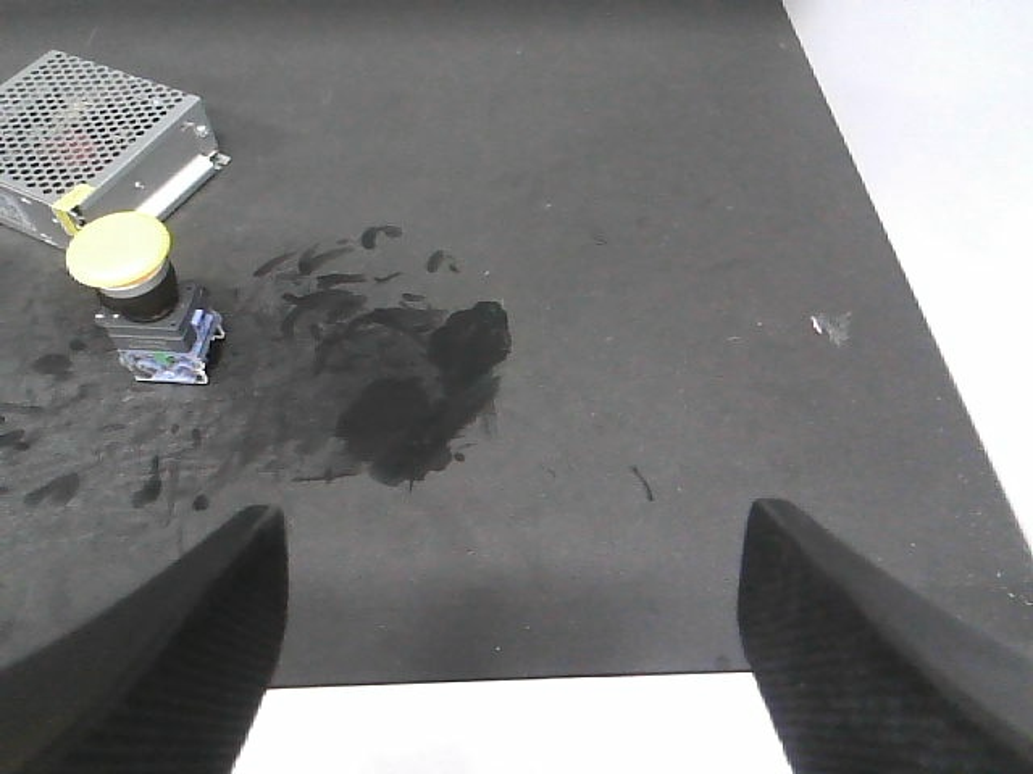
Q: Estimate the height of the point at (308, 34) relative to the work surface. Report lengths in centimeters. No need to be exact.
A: about 0 cm
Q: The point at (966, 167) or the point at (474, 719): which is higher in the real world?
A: the point at (966, 167)
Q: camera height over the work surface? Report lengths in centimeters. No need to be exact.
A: about 30 cm
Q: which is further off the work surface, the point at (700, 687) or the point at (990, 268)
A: the point at (990, 268)
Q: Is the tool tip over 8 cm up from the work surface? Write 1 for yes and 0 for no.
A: 1
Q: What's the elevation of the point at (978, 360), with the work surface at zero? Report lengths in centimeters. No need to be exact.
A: about 2 cm
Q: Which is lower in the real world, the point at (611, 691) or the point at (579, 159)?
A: the point at (579, 159)
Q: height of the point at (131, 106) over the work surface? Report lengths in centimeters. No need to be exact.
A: about 4 cm
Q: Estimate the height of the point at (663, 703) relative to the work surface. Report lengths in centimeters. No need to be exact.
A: about 2 cm
